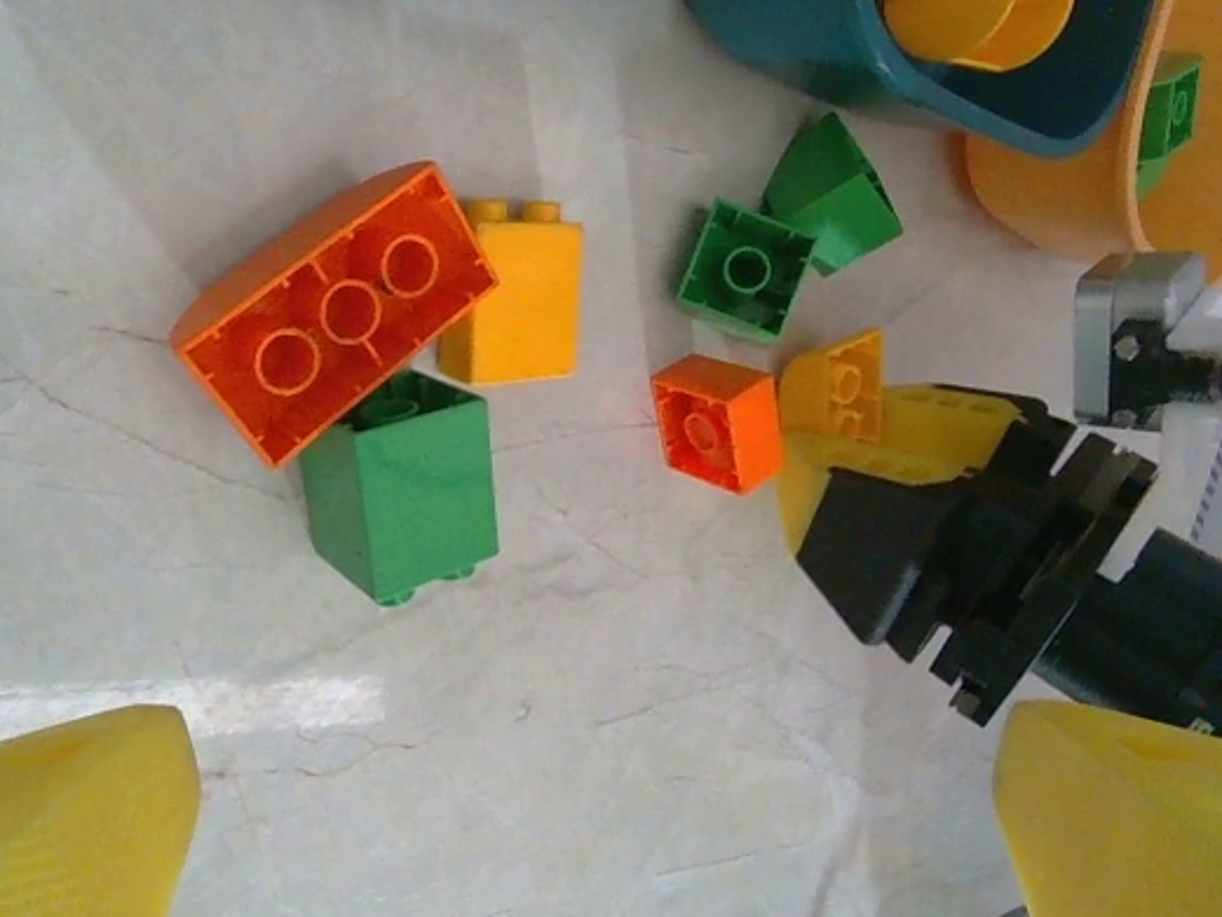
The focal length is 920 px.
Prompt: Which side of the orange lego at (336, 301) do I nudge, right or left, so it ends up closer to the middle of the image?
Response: Left

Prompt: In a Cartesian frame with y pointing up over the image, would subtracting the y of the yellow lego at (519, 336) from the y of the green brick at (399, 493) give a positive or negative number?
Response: Negative

